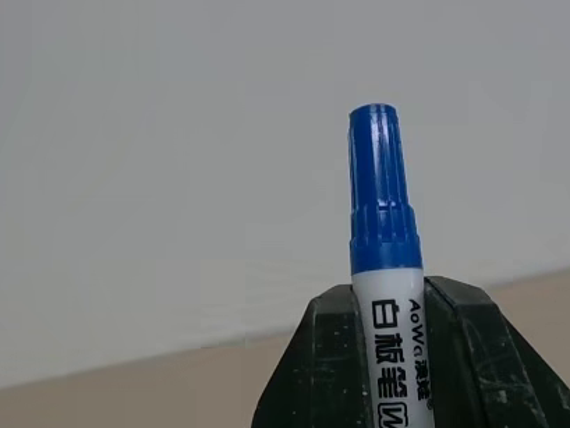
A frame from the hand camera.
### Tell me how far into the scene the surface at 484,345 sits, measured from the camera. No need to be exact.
0.07 meters

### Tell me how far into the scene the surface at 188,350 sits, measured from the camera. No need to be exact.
0.47 meters

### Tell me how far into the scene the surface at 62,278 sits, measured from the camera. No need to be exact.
0.44 meters

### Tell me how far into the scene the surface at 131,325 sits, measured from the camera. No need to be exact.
0.46 meters

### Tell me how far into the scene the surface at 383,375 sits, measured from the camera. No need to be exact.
0.09 meters

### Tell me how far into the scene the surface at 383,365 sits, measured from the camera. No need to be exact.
0.09 meters

